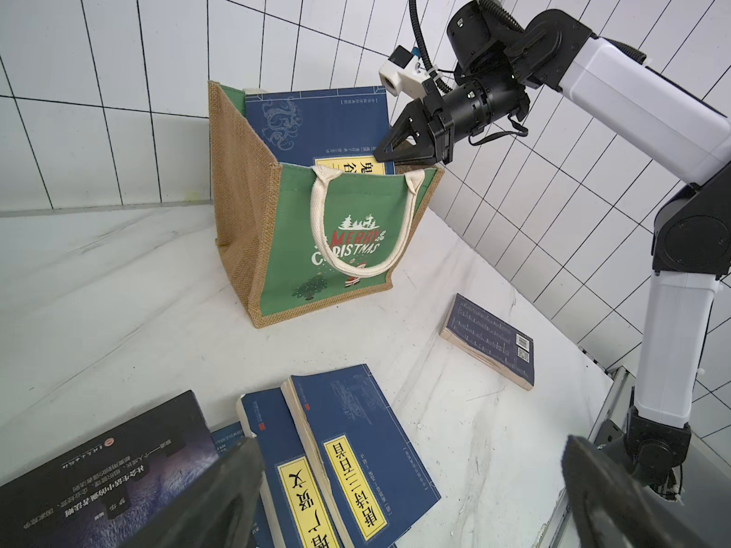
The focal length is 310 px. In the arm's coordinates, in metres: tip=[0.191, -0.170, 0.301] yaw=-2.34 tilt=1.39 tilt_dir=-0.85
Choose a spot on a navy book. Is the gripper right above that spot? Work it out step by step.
Navy book: at (322, 123)
Where the gripper would land: below the image
Offset right in the image ≈ -0.096 m
Offset up in the image ≈ 0.386 m
Image right, in the arm's axes = (cos(yaw), sin(yaw)) = (cos(-2.34), sin(-2.34)) = (-0.696, -0.718)
Image up, in the arm's axes = (-sin(yaw), cos(yaw)) = (0.718, -0.696)
Move = offset right × image right + offset up × image up = -0.096 × (-0.696, -0.718) + 0.386 × (0.718, -0.696) = (0.344, -0.200) m
Target = tip + move = (0.191, -0.170) + (0.344, -0.200) = (0.535, -0.370) m
Length of the move = √(0.344² + (-0.200)²) = 0.398 m
Lined up (within 0.02 m)? 0.398 ≥ 0.02, so no
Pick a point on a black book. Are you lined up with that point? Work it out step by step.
Black book: at (93, 477)
Where the gripper would land: below the image
Offset right in the image ≈ -0.163 m
Offset up in the image ≈ 0.056 m
Image right, in the arm's axes = (cos(yaw), sin(yaw)) = (cos(-2.34), sin(-2.34)) = (-0.696, -0.718)
Image up, in the arm's axes = (-sin(yaw), cos(yaw)) = (0.718, -0.696)
Move = offset right × image right + offset up × image up = -0.163 × (-0.696, -0.718) + 0.056 × (0.718, -0.696) = (0.154, 0.078) m
Target = tip + move = (0.191, -0.170) + (0.154, 0.078) = (0.345, -0.092) m
Length of the move = √(0.154² + 0.078²) = 0.173 m
Lined up (within 0.02 m)? 0.173 ≥ 0.02, so no
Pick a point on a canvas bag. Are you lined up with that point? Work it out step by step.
Canvas bag: at (294, 267)
Where the gripper would land: below the image
Offset right in the image ≈ -0.080 m
Offset up in the image ≈ 0.280 m
Image right, in the arm's axes = (cos(yaw), sin(yaw)) = (cos(-2.34), sin(-2.34)) = (-0.696, -0.718)
Image up, in the arm's axes = (-sin(yaw), cos(yaw)) = (0.718, -0.696)
Move = offset right × image right + offset up × image up = -0.080 × (-0.696, -0.718) + 0.280 × (0.718, -0.696) = (0.257, -0.137) m
Target = tip + move = (0.191, -0.170) + (0.257, -0.137) = (0.448, -0.307) m
Length of the move = √(0.257² + (-0.137)²) = 0.291 m
Lined up (within 0.02 m)? 0.291 ≥ 0.02, so no
